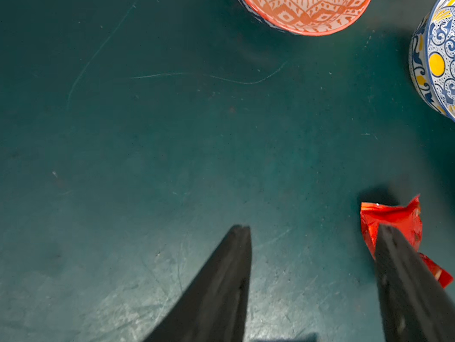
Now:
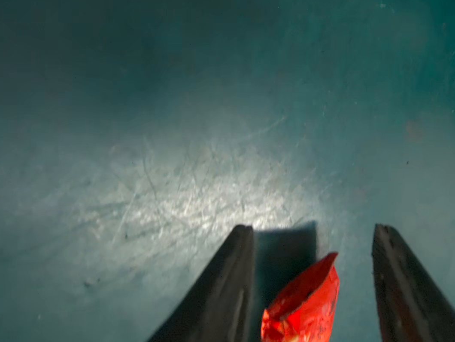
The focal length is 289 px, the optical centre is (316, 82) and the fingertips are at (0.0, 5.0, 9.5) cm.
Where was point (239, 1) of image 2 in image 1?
[258, 138]
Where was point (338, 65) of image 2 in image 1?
[333, 183]
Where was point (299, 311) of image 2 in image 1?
out of view
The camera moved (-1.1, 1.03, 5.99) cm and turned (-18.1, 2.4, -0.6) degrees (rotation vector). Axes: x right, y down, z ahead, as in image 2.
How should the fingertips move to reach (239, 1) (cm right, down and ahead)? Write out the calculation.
In image 1: (258, 138)
Lens distortion: small, but non-square pixels can throw off triangulation
Estimated depth ≈ 15.3 cm
Right of the camera ≈ -4.1 cm
Down from the camera ≈ -4.0 cm
Offset = (right, down, depth) − fingertips = (-4.1, -4.0, 15.3) − (0.0, 5.0, 9.5) = (-4.1, -9.0, 5.8) cm
Between the fingers? no
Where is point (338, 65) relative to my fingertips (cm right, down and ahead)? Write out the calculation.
In image 1: (333, 183)
Lens distortion: small, but non-square pixels can throw off triangulation
Estimated depth ≈ 18.7 cm
Right of the camera = (x − centre x) × depth ÷ focal length = (338 − 316) × 18.7 ÷ 289 = 1.4 cm
Down from the camera = (y − centre y) × depth ÷ focal length = (65 − 82) × 18.7 ÷ 289 = -1.1 cm
Offset = (right, down, depth) − fingertips = (1.4, -1.1, 18.7) − (0.0, 5.0, 9.5) = (1.4, -6.1, 9.2) cm
Between the fingers? no
